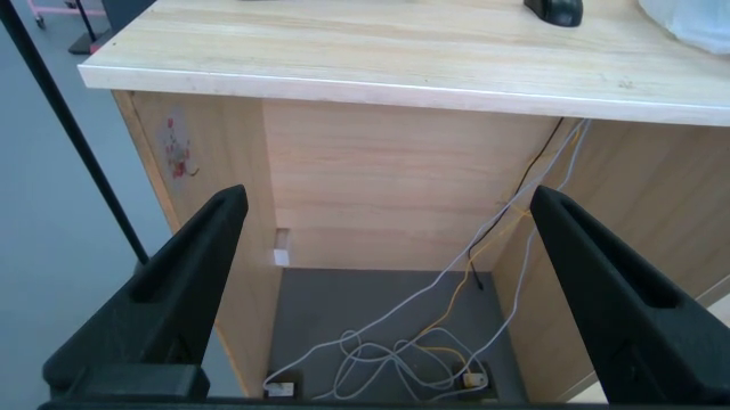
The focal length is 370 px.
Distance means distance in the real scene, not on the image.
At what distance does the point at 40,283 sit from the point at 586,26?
1.597m

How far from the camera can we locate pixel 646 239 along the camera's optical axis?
2.347 ft

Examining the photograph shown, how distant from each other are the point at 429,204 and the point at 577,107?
83.9 centimetres

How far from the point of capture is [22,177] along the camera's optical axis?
149.7 centimetres

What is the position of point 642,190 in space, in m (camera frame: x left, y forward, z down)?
(-0.538, 0.727, -0.039)

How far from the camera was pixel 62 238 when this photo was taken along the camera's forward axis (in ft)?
4.392

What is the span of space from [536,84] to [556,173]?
2.603 ft

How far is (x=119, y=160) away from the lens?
1.645m

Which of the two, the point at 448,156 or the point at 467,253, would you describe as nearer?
the point at 448,156

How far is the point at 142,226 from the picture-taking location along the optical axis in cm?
146.3

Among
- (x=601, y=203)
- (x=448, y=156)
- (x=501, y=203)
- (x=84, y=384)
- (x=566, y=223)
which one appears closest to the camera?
(x=84, y=384)

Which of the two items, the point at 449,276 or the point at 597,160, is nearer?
the point at 597,160

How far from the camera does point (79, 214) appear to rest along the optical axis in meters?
1.417

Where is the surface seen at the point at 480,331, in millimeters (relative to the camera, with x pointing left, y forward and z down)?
(-369, 1199, 387)

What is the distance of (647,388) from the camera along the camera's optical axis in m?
0.079

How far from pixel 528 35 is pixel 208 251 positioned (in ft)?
1.293

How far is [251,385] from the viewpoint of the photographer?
0.852 meters

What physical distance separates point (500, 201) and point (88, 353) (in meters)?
1.121

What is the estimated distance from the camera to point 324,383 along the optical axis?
1067 millimetres

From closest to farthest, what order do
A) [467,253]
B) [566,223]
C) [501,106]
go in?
[566,223] → [501,106] → [467,253]

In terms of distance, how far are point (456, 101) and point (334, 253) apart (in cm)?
103.6

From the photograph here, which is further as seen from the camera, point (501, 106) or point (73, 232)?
point (73, 232)

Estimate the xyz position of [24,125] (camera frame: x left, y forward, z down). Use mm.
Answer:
(1533, 1685, -383)
